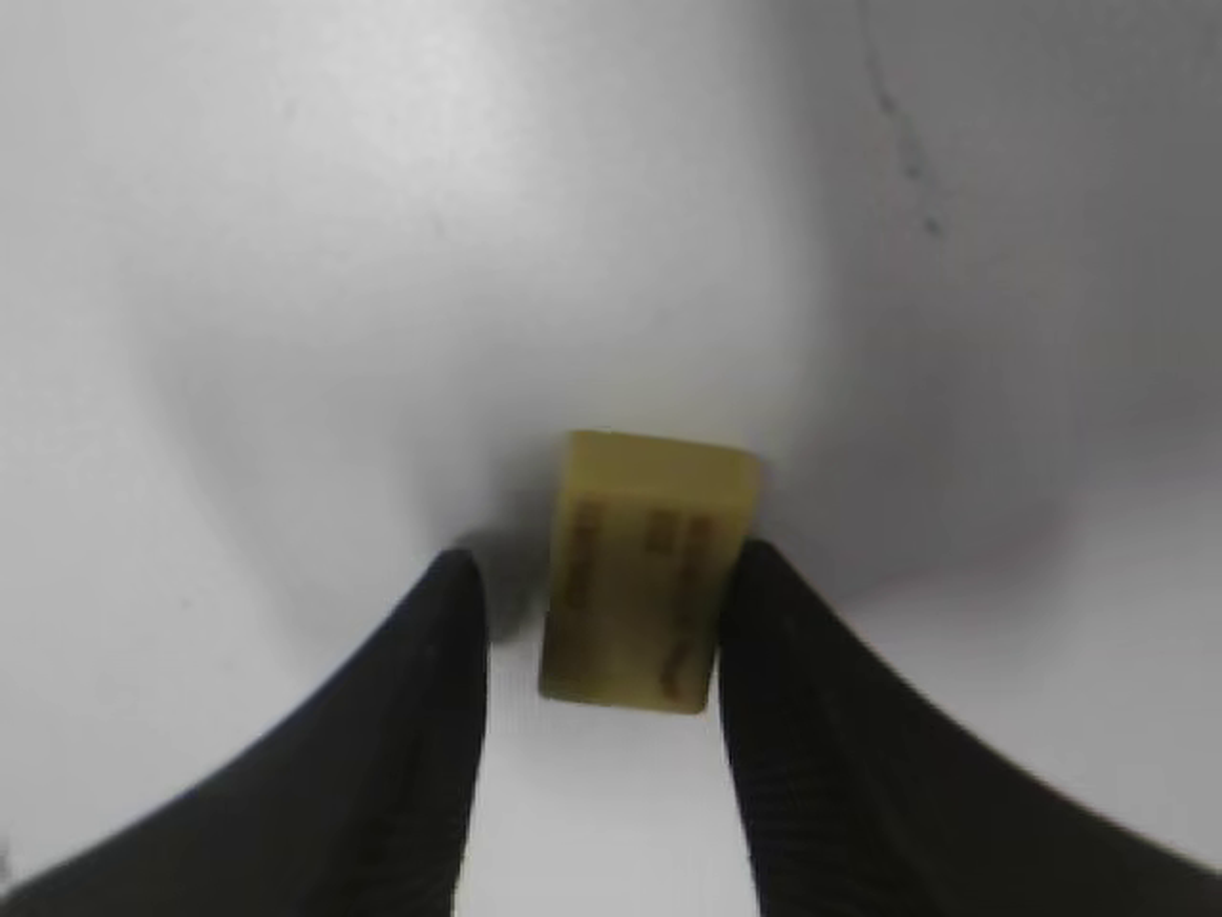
Q: I'm about to grab the yellow eraser at column 650, row 554. How wide is it in meters? A rough figure will do. Tell me briefly.
A: The yellow eraser at column 650, row 554: about 0.02 meters.
Q: What's your best estimate of how long the yellow eraser at column 650, row 554 is in meters? A rough figure will do. Tell me briefly.
A: About 0.03 meters.
Q: I'd like the distance from the camera to the yellow eraser at column 650, row 554. Use meters. A rough figure will do. Tell me briefly.
A: That's 0.10 meters.
